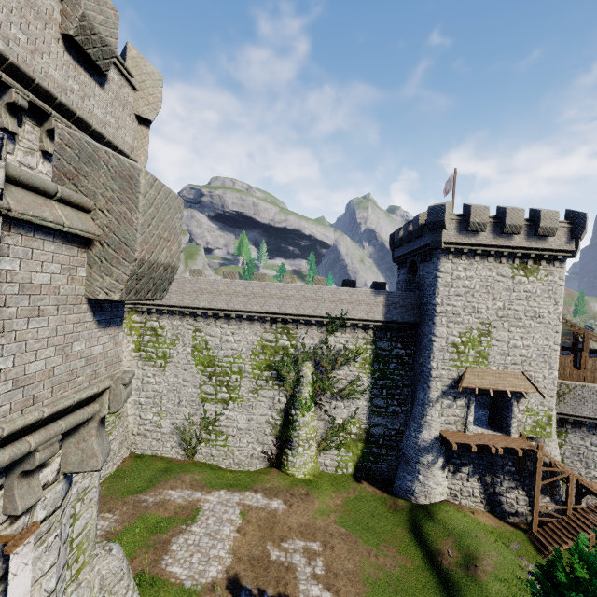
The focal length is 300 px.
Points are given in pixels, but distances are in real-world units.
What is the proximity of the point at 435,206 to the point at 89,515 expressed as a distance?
25622 millimetres

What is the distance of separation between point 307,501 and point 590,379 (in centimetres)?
2506

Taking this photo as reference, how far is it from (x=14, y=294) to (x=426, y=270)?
25660 millimetres

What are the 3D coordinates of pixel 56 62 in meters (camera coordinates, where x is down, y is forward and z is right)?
(-5.69, 7.21, -5.84)

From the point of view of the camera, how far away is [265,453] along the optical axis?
2598 centimetres

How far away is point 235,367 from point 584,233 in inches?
1145

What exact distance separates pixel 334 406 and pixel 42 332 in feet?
82.8

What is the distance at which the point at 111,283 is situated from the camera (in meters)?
3.93

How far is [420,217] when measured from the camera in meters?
24.7

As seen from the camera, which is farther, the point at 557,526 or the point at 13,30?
the point at 557,526

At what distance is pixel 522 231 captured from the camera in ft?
73.3

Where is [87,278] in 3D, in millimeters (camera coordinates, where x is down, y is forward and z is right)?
(-264, 3934, -2784)

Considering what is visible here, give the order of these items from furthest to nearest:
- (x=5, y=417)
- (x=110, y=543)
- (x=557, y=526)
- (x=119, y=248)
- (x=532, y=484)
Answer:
(x=532, y=484) → (x=557, y=526) → (x=110, y=543) → (x=119, y=248) → (x=5, y=417)

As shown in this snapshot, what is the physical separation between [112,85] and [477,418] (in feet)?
105

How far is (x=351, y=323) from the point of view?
2605 cm

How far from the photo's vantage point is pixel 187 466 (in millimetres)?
24562

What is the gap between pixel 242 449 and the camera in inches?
1034

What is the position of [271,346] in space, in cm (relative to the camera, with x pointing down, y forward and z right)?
(421, 2617, -233)

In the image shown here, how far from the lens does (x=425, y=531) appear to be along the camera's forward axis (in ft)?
66.1

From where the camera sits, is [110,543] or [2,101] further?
[110,543]

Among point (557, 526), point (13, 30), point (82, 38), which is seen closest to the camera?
point (13, 30)

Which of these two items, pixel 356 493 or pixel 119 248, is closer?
pixel 119 248

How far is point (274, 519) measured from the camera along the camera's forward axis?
20.2 m
